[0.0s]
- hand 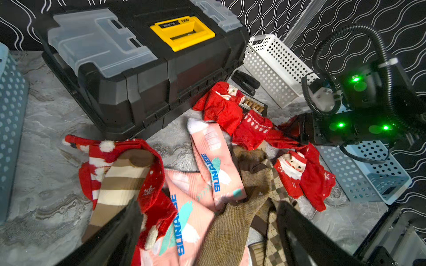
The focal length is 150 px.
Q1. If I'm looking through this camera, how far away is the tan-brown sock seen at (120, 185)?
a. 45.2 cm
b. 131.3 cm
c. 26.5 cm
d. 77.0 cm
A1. c. 26.5 cm

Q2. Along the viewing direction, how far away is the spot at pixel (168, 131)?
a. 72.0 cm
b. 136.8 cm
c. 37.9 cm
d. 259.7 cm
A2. c. 37.9 cm

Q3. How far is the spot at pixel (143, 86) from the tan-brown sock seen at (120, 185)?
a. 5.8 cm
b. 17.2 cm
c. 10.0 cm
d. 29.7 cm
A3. b. 17.2 cm

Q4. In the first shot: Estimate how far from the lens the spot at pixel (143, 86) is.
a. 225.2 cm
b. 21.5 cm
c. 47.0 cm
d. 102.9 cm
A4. b. 21.5 cm

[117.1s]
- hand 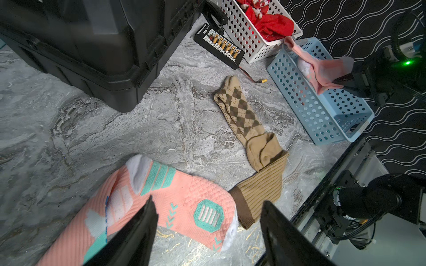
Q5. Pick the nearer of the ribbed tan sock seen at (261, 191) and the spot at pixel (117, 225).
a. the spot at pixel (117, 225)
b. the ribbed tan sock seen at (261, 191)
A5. a. the spot at pixel (117, 225)

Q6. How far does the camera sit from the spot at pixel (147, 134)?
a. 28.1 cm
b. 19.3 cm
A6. a. 28.1 cm

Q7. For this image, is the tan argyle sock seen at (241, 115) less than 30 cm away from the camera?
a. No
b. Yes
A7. a. No

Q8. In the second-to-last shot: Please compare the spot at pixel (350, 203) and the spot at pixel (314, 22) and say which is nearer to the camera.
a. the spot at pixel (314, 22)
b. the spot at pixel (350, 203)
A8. b. the spot at pixel (350, 203)

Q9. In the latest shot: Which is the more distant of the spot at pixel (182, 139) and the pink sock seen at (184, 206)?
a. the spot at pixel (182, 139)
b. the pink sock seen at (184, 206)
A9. a. the spot at pixel (182, 139)

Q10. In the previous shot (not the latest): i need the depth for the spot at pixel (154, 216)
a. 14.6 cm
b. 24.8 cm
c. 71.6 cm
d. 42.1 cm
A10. b. 24.8 cm

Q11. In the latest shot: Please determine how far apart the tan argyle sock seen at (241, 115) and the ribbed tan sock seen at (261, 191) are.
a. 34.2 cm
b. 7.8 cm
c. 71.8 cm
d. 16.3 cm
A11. d. 16.3 cm

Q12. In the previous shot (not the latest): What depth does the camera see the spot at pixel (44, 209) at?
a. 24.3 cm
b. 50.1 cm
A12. a. 24.3 cm

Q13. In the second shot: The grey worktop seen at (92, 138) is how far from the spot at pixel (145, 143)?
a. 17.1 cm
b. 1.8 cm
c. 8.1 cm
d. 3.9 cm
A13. c. 8.1 cm

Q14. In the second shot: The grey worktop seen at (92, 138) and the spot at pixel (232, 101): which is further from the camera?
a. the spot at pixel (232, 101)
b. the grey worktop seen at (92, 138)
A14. a. the spot at pixel (232, 101)

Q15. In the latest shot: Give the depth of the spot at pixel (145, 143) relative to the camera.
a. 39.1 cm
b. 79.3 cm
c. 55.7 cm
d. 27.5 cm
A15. d. 27.5 cm

